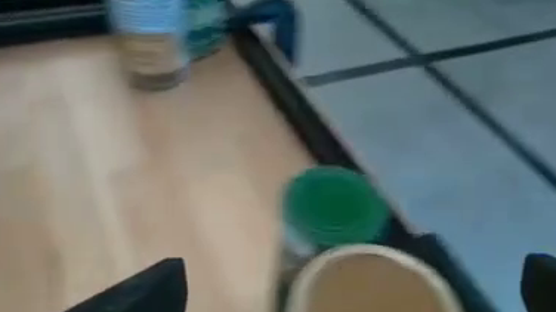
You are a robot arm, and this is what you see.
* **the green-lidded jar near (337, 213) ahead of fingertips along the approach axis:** 9 cm
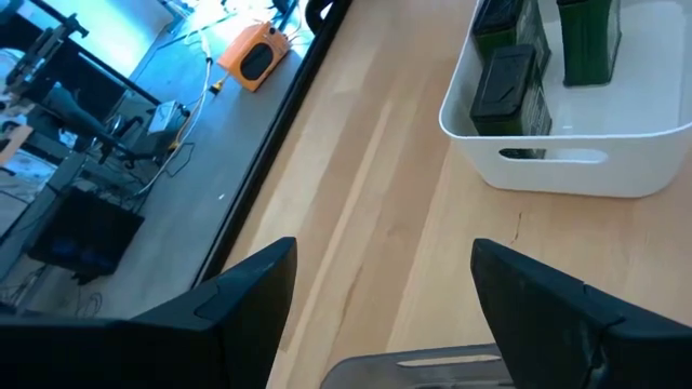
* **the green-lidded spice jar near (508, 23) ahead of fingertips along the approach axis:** 18 cm
